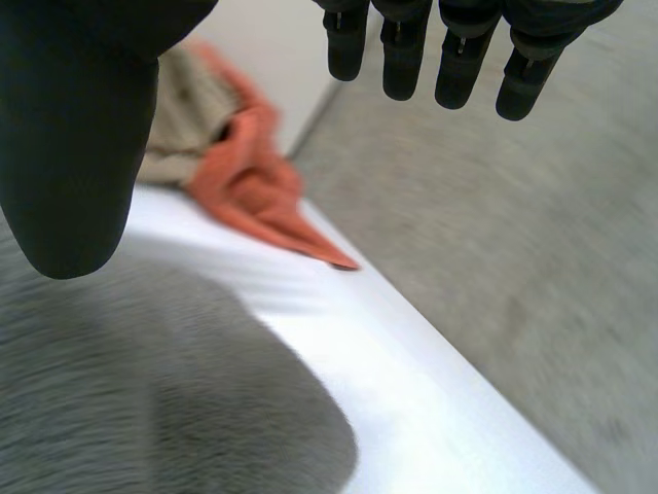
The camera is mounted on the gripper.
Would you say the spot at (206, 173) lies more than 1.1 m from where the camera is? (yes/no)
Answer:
No.
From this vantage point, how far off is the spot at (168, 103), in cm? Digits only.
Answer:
47.5
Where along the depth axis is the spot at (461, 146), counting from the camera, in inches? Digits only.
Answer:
27.9
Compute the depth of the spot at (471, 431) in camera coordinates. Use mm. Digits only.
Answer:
434
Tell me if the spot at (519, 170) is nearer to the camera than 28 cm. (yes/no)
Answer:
No.
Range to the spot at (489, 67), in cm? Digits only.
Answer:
69.9
